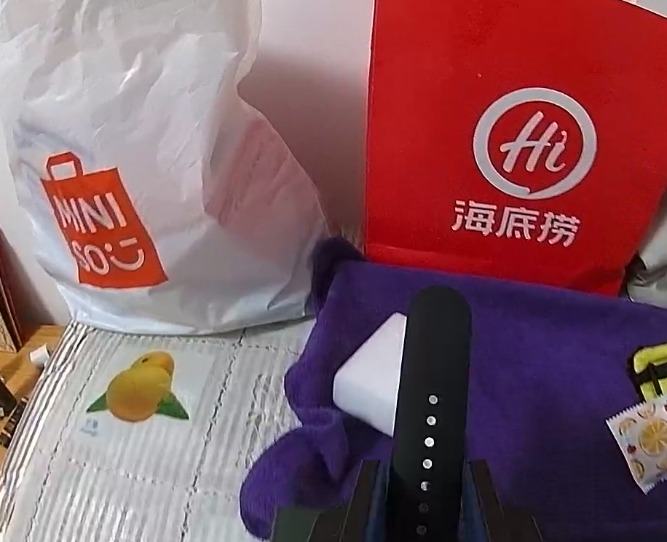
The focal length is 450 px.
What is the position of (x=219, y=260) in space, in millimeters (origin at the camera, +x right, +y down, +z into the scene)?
(-73, -9, 282)

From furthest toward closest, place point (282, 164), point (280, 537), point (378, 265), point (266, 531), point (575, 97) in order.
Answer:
point (378, 265)
point (282, 164)
point (575, 97)
point (266, 531)
point (280, 537)

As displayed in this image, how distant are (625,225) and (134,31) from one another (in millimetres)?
352

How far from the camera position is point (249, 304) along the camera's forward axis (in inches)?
12.89

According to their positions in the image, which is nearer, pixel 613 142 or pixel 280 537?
pixel 280 537

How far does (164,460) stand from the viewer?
270 mm

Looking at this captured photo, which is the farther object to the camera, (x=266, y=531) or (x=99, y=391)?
(x=99, y=391)

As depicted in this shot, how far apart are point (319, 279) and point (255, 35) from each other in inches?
7.55

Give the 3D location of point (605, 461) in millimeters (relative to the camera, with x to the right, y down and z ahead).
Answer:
(187, 128, 247)

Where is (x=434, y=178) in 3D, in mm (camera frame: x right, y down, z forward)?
(69, -66, 308)

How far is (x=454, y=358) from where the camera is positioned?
12.2 cm

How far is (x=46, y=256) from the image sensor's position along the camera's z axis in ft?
0.999

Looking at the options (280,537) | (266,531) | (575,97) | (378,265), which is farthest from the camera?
(378,265)

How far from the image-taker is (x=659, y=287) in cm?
34.1

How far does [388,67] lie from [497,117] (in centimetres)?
7.7

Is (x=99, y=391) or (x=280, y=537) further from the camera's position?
(x=99, y=391)

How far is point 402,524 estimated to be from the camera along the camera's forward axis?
0.319 ft

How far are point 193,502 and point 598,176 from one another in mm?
352

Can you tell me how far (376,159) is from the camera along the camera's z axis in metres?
0.309

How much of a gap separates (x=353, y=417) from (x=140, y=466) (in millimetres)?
153

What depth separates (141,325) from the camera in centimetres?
34.4

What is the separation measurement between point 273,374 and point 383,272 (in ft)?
0.380

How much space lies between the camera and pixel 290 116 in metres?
0.407
